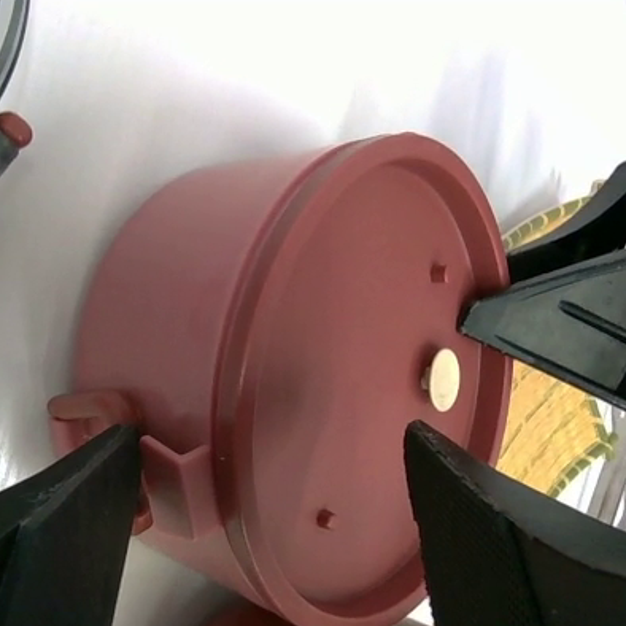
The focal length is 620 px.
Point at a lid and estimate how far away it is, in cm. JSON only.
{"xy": [347, 348], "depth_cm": 17.2}
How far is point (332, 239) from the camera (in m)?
0.162
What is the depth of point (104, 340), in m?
0.163
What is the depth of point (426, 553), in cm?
13.1
